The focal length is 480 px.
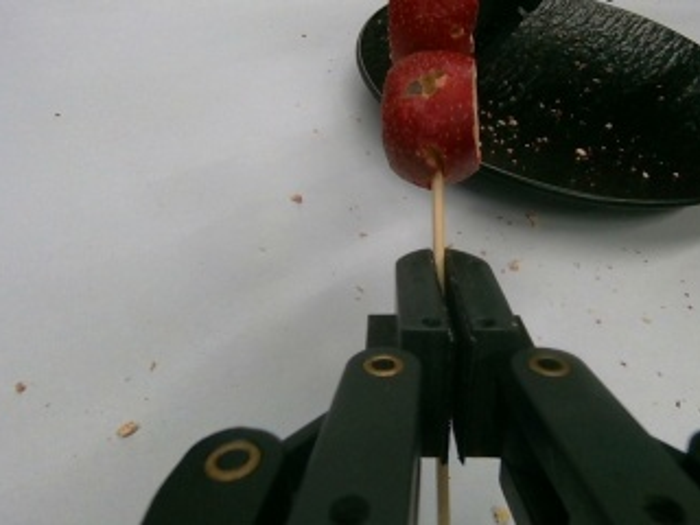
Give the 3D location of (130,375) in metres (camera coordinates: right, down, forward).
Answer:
(-0.064, 0.033, 0.145)

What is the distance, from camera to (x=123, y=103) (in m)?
0.234

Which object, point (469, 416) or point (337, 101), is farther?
point (337, 101)

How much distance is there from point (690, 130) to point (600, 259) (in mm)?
104

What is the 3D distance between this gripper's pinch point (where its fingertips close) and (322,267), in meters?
0.068

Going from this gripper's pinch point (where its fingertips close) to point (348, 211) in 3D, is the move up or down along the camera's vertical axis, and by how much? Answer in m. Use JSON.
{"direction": "up", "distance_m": 0.028}

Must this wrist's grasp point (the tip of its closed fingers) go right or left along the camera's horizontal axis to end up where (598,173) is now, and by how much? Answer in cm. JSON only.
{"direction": "right", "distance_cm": 8.6}

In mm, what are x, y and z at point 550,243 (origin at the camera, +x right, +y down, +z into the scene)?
(80, -7, 185)

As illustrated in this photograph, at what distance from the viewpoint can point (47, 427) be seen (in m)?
0.135

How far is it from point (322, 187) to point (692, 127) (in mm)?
187

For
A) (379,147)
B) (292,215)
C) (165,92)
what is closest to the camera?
(292,215)

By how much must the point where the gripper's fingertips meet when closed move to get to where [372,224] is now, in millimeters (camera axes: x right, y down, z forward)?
(-10, -23, 76)

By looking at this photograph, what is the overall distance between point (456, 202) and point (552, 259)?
0.046m

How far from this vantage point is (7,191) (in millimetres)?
193

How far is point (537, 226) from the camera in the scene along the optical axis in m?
0.191

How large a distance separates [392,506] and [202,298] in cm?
12.8

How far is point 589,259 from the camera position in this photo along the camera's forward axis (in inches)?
7.10

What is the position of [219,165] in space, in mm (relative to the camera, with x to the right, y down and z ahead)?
(-55, -42, 208)

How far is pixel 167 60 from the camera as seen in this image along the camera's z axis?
0.858ft

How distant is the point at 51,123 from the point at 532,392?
23.7 centimetres

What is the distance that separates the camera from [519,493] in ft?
0.227

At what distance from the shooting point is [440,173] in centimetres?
10.5

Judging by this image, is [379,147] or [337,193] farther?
[379,147]

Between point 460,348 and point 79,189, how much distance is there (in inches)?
6.87

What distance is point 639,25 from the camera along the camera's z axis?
0.918 ft

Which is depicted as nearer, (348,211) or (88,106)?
(348,211)

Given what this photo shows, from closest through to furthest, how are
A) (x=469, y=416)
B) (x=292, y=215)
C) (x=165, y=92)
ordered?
(x=469, y=416), (x=292, y=215), (x=165, y=92)
